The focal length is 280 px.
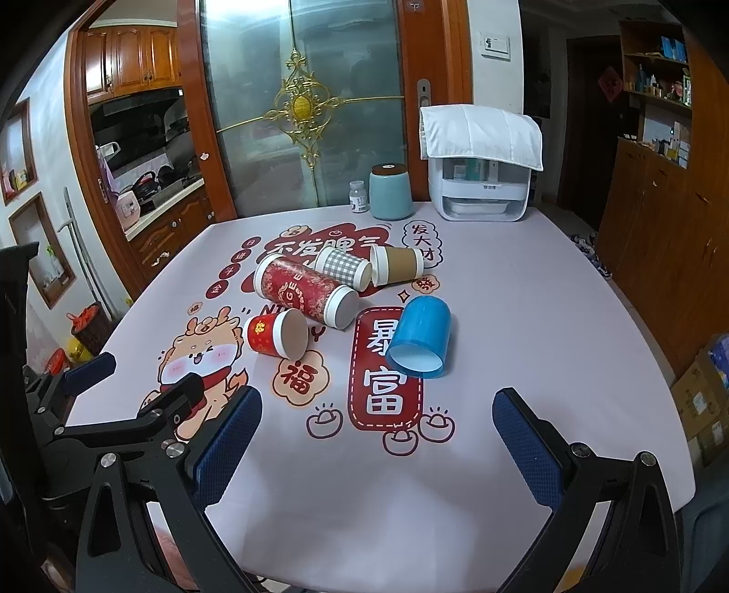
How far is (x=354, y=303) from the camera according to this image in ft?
1.378

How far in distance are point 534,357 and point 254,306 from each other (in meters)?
0.481

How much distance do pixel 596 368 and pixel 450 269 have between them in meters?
0.324

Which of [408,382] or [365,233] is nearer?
[408,382]

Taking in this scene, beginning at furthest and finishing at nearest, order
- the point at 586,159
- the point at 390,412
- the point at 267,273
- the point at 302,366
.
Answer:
the point at 586,159 → the point at 267,273 → the point at 302,366 → the point at 390,412

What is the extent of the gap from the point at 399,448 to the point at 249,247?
0.622 metres

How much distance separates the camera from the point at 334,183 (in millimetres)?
830

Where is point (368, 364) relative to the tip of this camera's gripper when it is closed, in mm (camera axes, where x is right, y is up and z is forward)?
(-13, -33, 246)

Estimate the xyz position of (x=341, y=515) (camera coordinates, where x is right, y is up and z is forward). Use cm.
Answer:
(-3.6, -20.7, 23.1)

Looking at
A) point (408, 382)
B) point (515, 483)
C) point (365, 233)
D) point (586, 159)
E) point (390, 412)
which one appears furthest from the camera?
point (586, 159)

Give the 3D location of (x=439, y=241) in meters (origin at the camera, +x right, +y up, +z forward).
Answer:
(0.140, 0.161, 0.607)

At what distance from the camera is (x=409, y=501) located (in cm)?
23.9

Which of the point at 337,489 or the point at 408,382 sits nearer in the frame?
the point at 337,489

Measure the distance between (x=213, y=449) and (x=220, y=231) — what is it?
3.014 feet

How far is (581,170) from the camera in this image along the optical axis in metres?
2.147

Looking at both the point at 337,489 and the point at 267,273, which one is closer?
the point at 337,489

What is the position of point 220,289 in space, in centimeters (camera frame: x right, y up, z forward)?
(-34.3, 5.2, 54.3)

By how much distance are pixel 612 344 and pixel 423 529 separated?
41.4 cm

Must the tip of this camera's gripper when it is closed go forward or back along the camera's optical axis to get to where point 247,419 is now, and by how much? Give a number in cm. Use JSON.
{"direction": "back", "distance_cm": 2.9}

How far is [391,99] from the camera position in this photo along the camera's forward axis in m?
0.633

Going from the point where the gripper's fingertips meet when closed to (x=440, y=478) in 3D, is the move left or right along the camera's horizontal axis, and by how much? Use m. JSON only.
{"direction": "right", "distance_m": 0.066}

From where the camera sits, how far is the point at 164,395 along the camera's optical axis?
10.9cm

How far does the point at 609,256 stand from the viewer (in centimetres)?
154.7

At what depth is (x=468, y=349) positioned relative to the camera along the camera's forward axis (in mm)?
381

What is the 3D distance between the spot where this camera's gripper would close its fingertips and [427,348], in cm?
19.1

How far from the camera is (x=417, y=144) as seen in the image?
0.702 m

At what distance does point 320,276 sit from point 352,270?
62 mm
